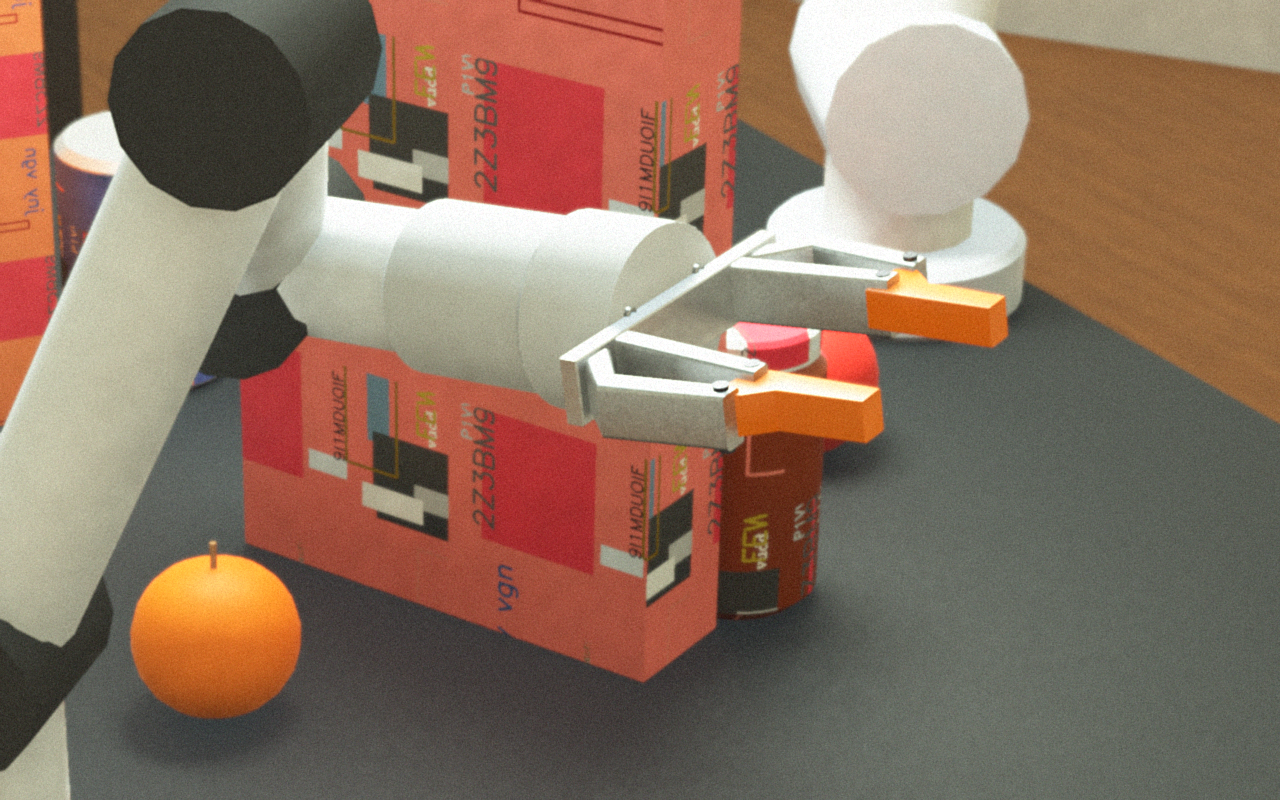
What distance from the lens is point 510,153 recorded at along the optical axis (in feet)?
3.666

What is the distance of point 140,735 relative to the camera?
112.9 cm

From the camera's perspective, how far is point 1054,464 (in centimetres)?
134.6

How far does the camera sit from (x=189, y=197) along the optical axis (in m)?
0.839

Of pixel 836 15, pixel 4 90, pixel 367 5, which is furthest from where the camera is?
pixel 836 15

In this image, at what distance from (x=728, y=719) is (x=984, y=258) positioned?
0.382 metres

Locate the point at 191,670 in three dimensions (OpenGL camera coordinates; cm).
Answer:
(-15.8, -9.5, -111.0)

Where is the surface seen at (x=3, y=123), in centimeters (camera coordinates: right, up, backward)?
(-26.1, 11.4, -129.8)

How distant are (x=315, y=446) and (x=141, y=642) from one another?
0.132m

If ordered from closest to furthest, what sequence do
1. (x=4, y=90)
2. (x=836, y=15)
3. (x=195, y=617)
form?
1. (x=195, y=617)
2. (x=4, y=90)
3. (x=836, y=15)

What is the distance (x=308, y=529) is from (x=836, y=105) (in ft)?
1.089

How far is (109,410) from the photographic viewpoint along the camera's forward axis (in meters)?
0.885

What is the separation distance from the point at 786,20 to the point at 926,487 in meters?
3.500

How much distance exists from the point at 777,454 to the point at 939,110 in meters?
0.291

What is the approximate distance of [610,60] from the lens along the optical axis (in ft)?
3.540

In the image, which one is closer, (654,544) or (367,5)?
(367,5)

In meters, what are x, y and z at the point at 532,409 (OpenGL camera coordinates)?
(-0.039, -0.003, -1.154)

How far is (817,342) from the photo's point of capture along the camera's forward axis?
118.2 cm

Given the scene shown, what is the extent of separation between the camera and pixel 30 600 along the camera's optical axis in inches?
36.18

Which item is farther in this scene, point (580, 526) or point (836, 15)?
point (836, 15)

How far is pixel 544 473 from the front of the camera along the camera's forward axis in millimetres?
1161

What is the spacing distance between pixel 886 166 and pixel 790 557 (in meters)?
0.281

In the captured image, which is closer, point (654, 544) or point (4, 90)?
point (654, 544)
